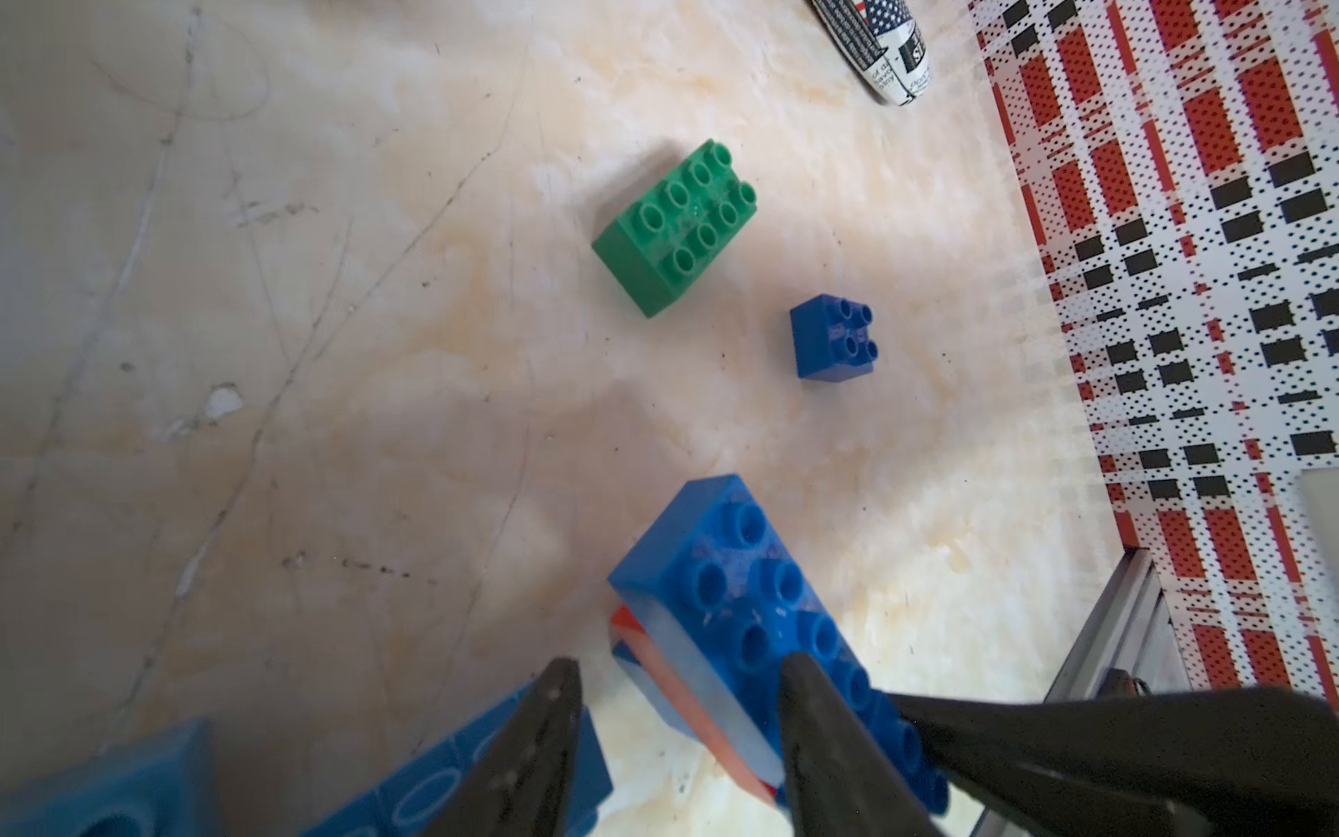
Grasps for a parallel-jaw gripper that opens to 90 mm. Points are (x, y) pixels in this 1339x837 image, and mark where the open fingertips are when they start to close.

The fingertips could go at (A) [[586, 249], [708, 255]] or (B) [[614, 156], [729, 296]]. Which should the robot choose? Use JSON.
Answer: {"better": "B", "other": "finger_hits_object"}

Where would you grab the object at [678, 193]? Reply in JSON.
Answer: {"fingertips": [[629, 167], [717, 290]]}

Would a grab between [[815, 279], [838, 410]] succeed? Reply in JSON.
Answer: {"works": true}

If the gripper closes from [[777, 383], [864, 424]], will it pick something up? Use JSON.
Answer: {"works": false, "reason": "misses"}

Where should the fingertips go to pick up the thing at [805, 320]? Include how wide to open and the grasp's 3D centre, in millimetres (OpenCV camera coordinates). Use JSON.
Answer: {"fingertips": [[781, 300], [863, 384]], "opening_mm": 64, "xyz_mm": [71, -31, 223]}

